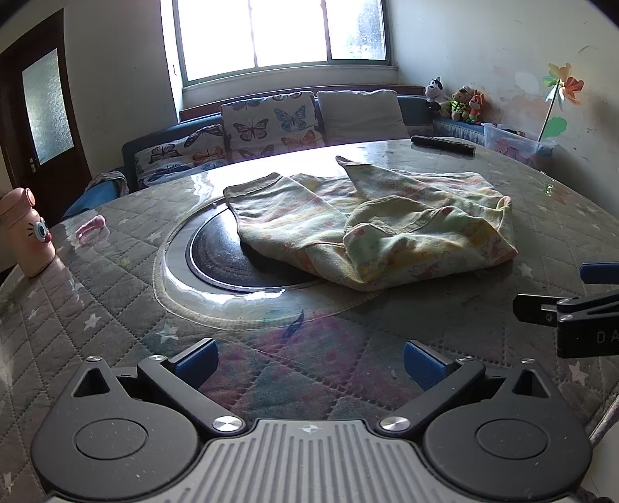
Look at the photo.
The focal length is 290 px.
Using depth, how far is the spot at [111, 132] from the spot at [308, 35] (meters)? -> They're about 1.999 meters apart.
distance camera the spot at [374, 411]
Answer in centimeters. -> The spot at [374, 411] sits about 15.3 centimeters away.
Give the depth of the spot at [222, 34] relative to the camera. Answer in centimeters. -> 188.7 centimeters or so.
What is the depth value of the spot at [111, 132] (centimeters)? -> It's roughly 150.7 centimeters from the lens.
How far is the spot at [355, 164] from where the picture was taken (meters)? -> The camera is 0.405 meters from the spot at [355, 164].
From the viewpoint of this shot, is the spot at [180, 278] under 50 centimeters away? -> Yes
